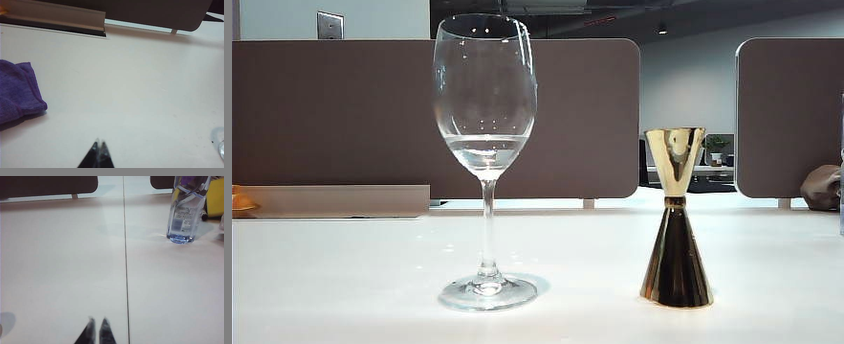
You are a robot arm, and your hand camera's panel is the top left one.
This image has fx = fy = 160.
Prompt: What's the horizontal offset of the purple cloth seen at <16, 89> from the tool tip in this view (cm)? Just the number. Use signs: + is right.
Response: -15.8

